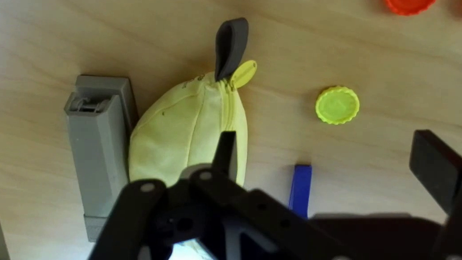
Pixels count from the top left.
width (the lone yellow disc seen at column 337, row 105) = 0.033 m
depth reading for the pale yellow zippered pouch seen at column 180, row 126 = 0.224 m
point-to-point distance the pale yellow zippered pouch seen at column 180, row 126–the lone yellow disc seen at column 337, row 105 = 0.115 m
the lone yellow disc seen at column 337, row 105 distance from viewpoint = 0.246 m
